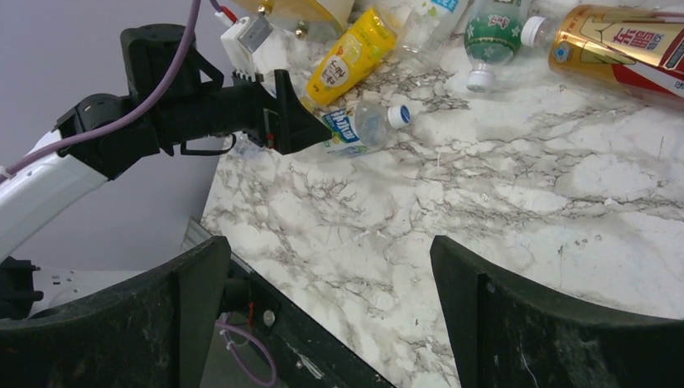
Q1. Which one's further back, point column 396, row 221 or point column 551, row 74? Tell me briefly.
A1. It would be point column 396, row 221.

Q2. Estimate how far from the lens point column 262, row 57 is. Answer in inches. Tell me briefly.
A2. I'd estimate 30.7 in.

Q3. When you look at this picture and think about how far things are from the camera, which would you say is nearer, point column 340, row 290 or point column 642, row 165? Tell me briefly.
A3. Point column 642, row 165 is nearer.

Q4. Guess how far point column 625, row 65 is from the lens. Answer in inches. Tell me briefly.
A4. It's about 12.1 in away.

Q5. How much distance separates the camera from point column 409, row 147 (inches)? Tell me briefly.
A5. 20.0 in.

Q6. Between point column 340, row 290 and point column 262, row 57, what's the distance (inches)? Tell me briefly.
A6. approx 20.7 in

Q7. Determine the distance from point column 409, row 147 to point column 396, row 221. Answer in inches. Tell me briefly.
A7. Somewhere around 4.2 in.

